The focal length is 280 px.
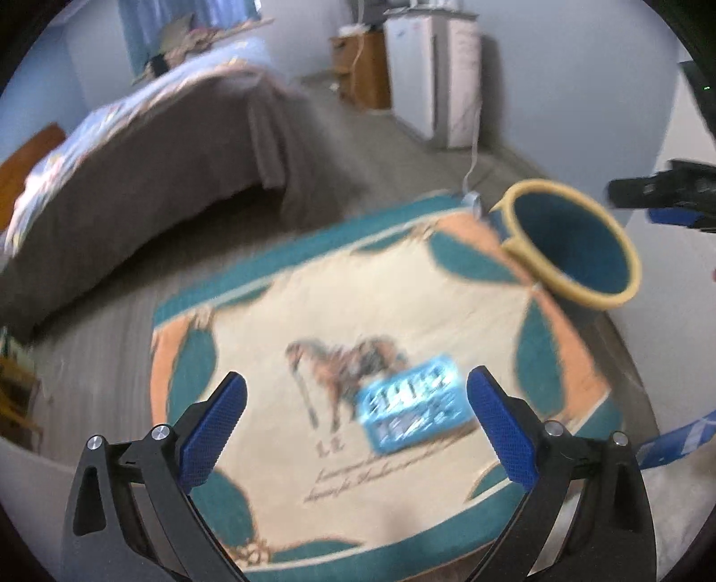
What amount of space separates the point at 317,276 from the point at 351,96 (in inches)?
60.57

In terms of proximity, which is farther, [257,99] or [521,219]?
[257,99]

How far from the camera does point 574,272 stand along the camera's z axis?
17.25 inches

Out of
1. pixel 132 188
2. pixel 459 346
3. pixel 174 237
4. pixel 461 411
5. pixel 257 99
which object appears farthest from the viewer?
pixel 174 237

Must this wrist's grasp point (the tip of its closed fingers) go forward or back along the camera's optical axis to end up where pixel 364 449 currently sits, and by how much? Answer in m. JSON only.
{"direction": "forward", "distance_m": 0.099}

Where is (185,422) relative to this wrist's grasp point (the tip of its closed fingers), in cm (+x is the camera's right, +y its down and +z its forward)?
(-5.6, 0.6, -6.1)

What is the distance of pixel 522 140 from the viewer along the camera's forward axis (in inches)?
30.11

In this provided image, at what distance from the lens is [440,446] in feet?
0.72

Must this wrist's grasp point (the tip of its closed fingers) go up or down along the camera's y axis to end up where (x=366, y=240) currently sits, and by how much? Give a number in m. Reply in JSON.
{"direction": "up", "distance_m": 0.109}

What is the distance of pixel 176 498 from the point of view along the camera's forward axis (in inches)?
1.56

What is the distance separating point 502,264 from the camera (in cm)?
31.6

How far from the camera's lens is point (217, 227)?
2.747 feet

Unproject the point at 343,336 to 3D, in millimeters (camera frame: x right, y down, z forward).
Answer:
(-17, 45, 302)

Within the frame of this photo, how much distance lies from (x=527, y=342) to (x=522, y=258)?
0.11m

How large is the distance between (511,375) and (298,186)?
0.69 meters

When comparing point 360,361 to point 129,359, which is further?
point 129,359

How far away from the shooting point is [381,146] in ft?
3.37

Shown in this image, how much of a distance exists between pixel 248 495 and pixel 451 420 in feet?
0.70

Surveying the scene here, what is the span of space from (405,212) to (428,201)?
1.88 inches

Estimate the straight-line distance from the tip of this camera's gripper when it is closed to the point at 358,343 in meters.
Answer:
0.17

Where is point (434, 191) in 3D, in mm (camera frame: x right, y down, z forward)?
(238, -327, 804)

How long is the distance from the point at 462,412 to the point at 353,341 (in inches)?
5.40

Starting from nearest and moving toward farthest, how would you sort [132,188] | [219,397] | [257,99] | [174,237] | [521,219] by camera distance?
[219,397] < [521,219] < [257,99] < [132,188] < [174,237]

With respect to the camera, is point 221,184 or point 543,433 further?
point 221,184

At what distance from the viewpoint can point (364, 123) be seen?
1.22 m

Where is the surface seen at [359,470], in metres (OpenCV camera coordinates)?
(0.001, 0.161, 0.217)

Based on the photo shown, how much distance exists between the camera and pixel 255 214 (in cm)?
84.6
